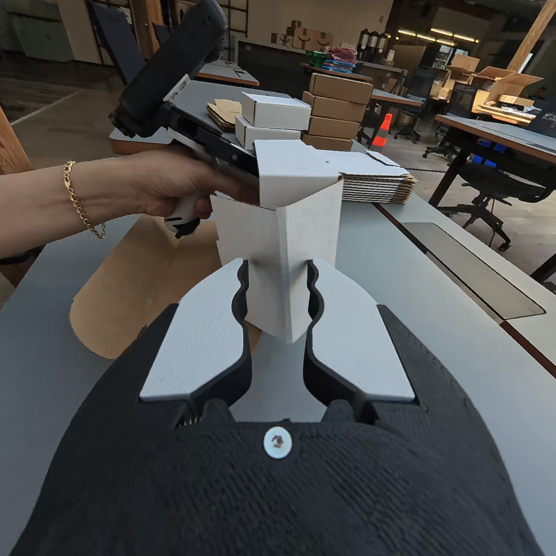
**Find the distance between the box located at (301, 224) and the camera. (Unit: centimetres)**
It's 13.0 cm away.

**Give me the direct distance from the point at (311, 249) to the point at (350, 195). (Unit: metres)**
Roughly 0.453 m.

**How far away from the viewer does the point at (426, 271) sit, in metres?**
Close to 0.398 m.

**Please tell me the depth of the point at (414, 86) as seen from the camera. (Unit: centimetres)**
Looks like 446.5 cm.

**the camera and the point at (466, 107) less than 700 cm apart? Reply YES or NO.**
YES.

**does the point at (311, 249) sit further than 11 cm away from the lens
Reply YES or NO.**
YES.

